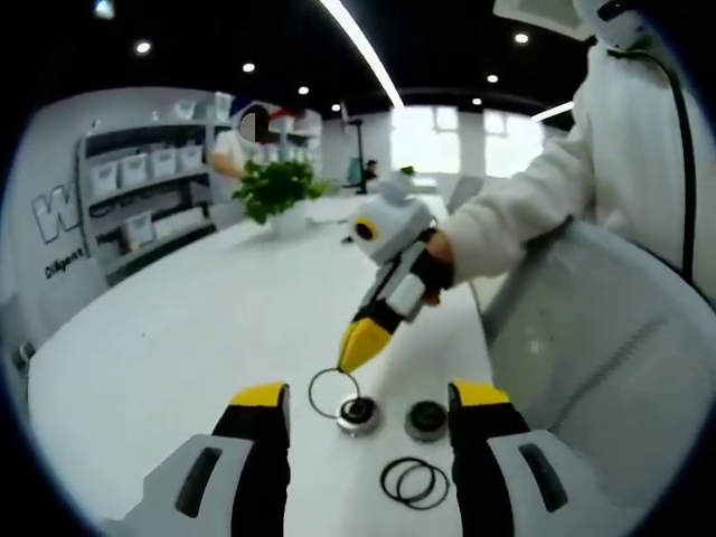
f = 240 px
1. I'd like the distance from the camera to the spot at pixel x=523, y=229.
0.243 m
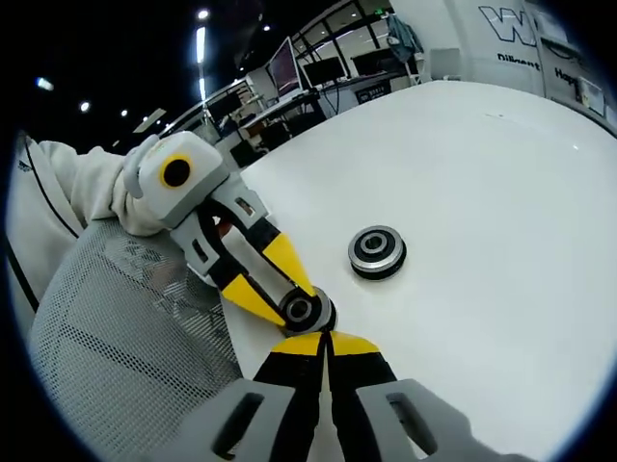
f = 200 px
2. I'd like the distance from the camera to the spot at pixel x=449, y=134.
0.252 m
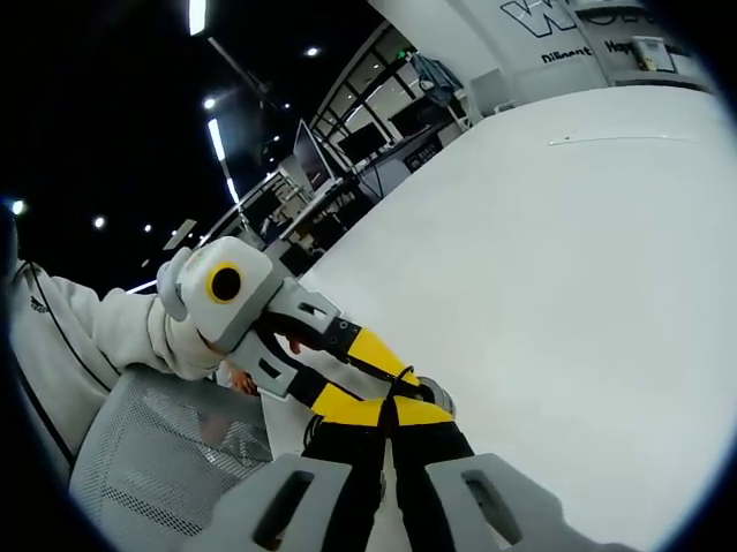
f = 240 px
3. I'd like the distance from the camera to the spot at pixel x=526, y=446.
0.077 m
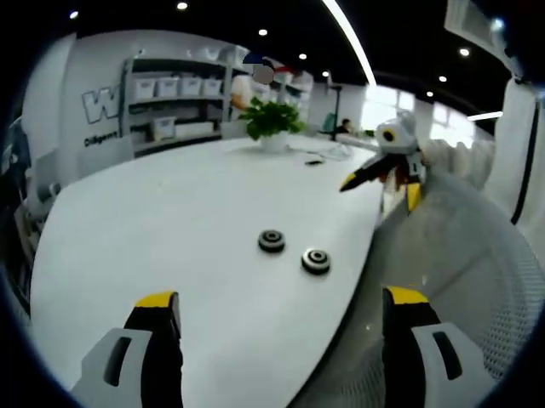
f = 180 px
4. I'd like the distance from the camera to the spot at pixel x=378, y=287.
0.225 m
